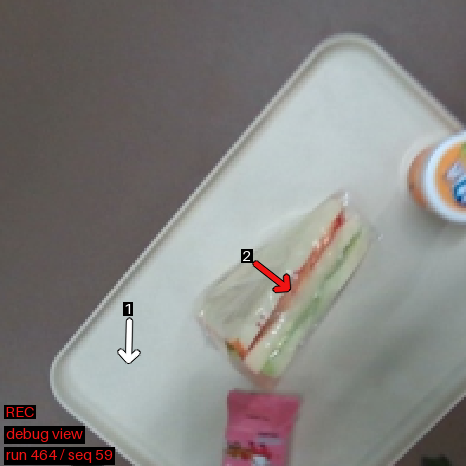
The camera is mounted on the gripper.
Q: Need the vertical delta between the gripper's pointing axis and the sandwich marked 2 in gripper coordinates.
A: It's 14mm up.
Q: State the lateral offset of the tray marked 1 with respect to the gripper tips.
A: That's 135mm to the left.
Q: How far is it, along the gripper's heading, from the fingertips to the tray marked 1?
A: 285mm along the approach axis.
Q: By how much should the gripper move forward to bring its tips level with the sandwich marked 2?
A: 247mm.
